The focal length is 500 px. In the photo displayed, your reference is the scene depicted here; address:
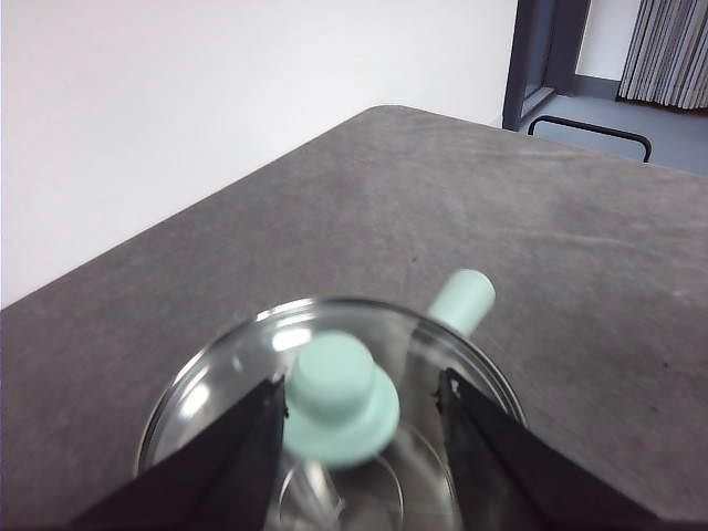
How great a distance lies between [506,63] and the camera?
4.303ft

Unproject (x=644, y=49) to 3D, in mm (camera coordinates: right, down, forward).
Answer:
(1545, -1189, 2763)

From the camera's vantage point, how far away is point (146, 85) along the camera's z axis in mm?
529

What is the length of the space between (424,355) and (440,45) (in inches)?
35.02

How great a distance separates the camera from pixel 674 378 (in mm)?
408

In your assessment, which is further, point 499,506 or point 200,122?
point 200,122

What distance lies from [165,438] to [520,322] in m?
0.338

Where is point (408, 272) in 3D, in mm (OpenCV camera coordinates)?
(48, 7, 519)

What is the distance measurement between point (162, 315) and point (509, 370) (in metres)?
0.318

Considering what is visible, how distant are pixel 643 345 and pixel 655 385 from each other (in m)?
0.044

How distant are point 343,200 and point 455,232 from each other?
0.490 ft

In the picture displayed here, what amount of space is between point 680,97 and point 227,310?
10.066ft

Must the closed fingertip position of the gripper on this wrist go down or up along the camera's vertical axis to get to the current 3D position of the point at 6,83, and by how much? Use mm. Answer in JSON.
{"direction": "up", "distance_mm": 185}

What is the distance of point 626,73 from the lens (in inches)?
113.37

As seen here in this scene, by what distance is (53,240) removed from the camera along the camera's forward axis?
50.7 cm

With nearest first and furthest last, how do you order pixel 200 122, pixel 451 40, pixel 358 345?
1. pixel 358 345
2. pixel 200 122
3. pixel 451 40

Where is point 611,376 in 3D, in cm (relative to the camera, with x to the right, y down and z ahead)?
(20.3, 9.0, 41.2)

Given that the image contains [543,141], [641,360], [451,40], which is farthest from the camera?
[451,40]

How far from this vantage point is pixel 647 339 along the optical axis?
0.443 meters

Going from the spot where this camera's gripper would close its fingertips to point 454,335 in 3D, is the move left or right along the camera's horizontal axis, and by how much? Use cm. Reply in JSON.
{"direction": "right", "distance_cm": 4.6}

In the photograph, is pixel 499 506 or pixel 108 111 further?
pixel 108 111

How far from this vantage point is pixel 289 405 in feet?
0.640

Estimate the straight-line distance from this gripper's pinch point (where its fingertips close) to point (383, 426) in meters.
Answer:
0.075

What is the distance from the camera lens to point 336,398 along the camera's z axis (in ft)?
0.597

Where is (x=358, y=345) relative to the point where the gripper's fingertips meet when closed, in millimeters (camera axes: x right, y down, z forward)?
(-2, 2, 75)

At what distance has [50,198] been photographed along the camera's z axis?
490 mm

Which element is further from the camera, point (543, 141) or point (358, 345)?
point (543, 141)
